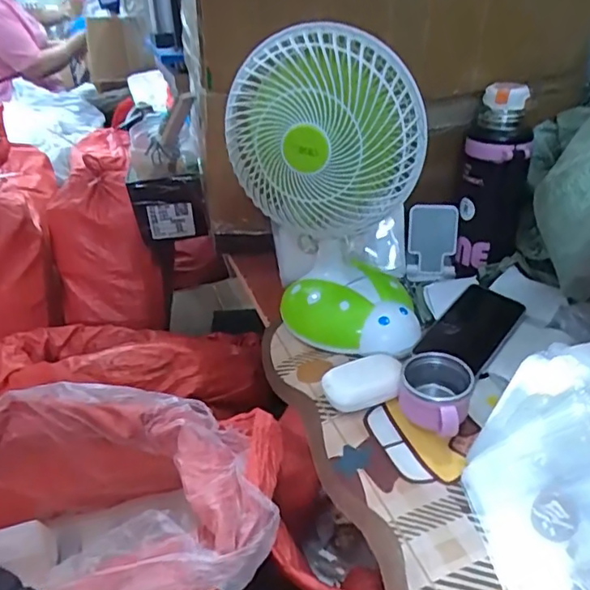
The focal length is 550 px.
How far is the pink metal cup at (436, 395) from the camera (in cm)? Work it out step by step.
Edges: (441, 352), (441, 436)
Actual span ≈ 8.3 cm
Apparent span = 436 − 352 = 84 px
Distance from the camera = focal length × actual span ÷ apparent span = 550 × 8.3 ÷ 84 = 54.3 cm
